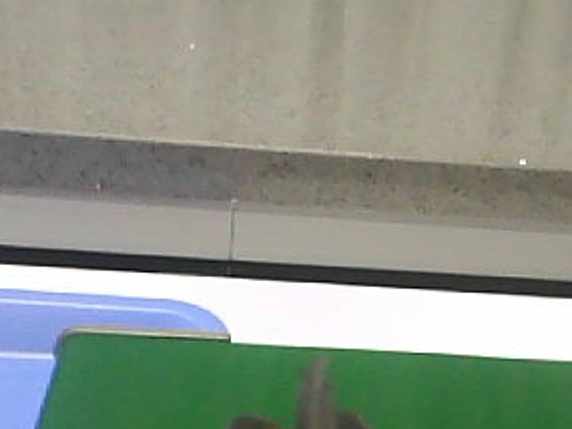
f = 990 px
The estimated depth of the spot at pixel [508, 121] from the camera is 66.4 cm.
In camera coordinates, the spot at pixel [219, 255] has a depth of 63.1 cm.
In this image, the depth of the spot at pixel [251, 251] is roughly 62.9 cm.
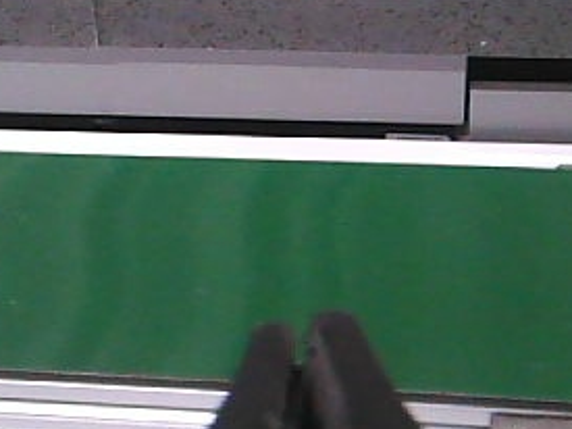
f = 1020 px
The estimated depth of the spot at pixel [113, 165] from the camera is 45.2 cm.
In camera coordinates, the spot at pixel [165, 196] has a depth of 42.5 cm.
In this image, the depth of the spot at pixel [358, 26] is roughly 59.3 cm.
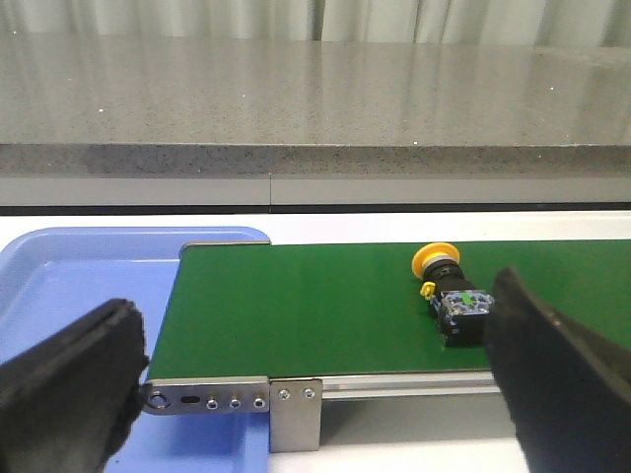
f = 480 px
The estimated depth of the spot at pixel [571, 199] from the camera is 64.2 cm.
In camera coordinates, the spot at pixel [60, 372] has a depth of 8.1 cm.
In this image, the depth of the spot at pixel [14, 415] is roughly 6.9 cm.
